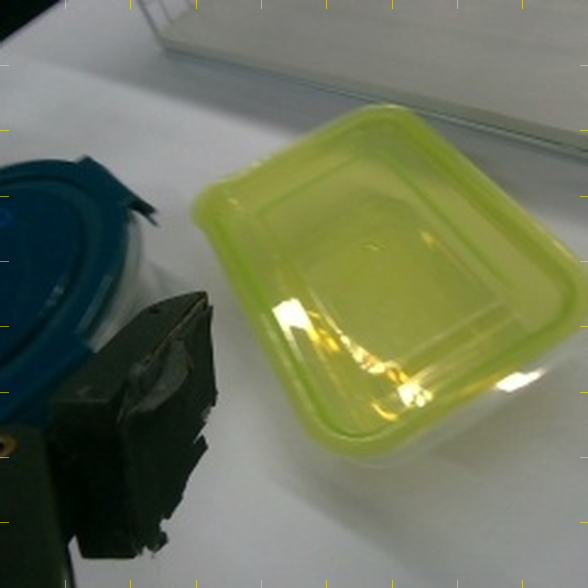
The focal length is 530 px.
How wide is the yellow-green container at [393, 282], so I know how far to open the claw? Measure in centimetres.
11.1
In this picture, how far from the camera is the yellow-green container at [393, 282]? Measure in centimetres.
20.5
